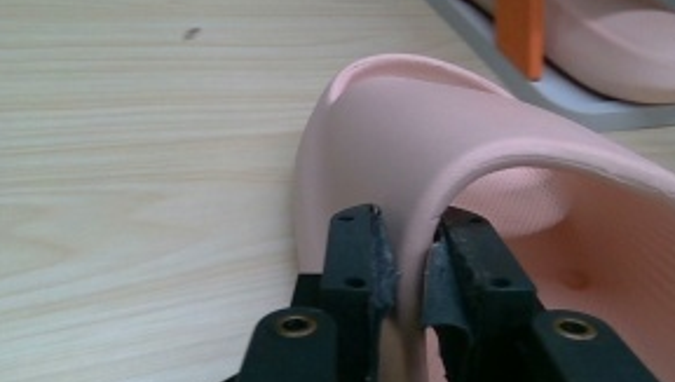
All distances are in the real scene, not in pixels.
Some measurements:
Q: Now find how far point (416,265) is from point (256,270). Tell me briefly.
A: The straight-line distance between point (256,270) and point (416,265) is 0.088 meters.
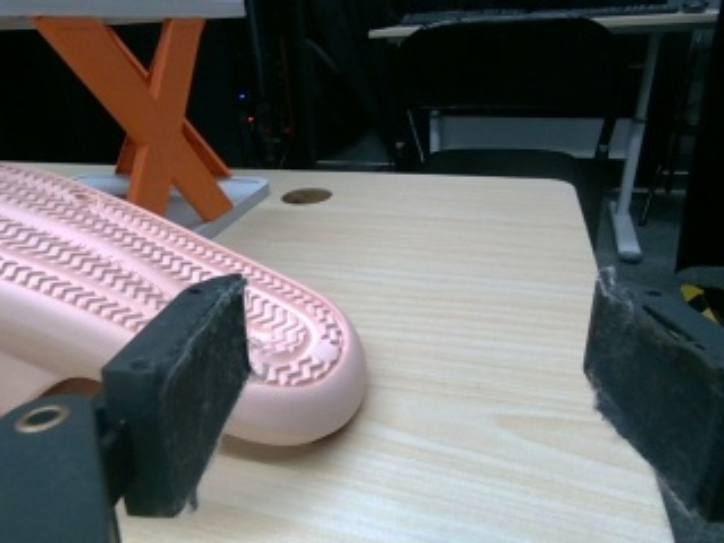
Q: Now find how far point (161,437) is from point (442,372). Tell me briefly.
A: The straight-line distance between point (442,372) and point (161,437) is 0.186 meters.
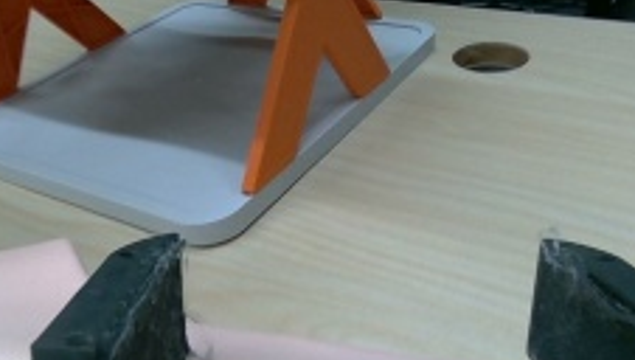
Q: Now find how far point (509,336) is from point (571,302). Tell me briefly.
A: The straight-line distance between point (571,302) and point (509,336) is 0.142 meters.
